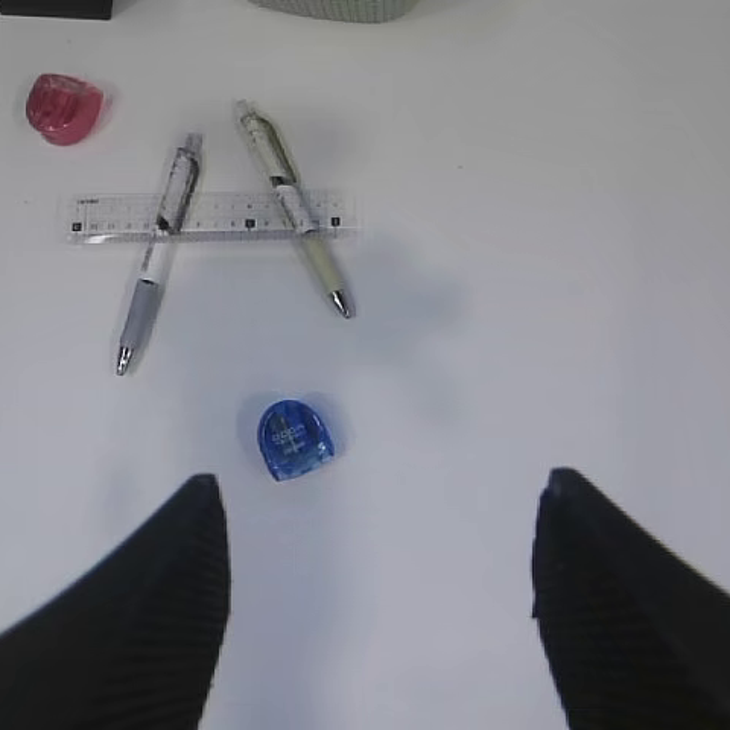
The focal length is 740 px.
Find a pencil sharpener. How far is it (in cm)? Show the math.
Position in the image: (294, 437)
Edges: (278, 404), (308, 472)
Span in the image = √((308 − 278)² + (472 − 404)²) = 74 px
Actual span ≈ 4.0 cm
Distance = focal length × actual span / span in the image = 740 × 4.0 / 74 = 40.0 cm
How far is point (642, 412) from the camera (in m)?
0.414
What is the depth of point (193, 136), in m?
0.454
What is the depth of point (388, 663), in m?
0.392
